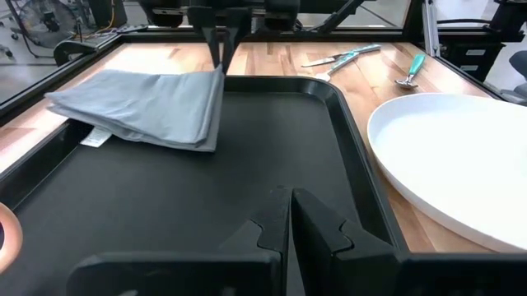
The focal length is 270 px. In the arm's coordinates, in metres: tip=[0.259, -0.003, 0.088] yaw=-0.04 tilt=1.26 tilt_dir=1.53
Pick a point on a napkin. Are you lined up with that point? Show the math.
Napkin: pixel (141, 102)
Spot straight below the gripper: below the picture
Gap right in the picture ≈ -0.166 m
Gap up in the picture ≈ 0.221 m
Picture right, in the arm's axes = (cos(yaw), sin(yaw)) = (cos(-0.04), sin(-0.04)) = (0.999, -0.040)
Picture up, in the arm's axes = (-sin(yaw), cos(yaw)) = (0.040, 0.999)
Move = gap right × picture right + gap up × picture up = -0.166 × (0.999, -0.040) + 0.221 × (0.040, 0.999) = (-0.157, 0.227) m
Goal = tip + move = (0.259, -0.003) + (-0.157, 0.227) = (0.102, 0.224) m
Length of the move = √((-0.157)² + 0.227²) = 0.276 m
Lined up (within 0.02 m)? 0.276 ≥ 0.02, so no
